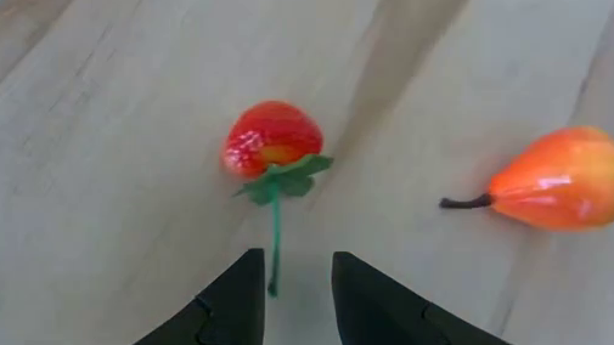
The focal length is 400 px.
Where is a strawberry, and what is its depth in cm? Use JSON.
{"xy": [272, 137], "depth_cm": 11.3}
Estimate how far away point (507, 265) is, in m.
0.146
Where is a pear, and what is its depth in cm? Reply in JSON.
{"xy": [559, 179], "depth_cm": 12.2}
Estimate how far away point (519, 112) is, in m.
0.149
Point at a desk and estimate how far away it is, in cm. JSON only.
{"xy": [51, 198], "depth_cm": 11.1}
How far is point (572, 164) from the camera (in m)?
0.121
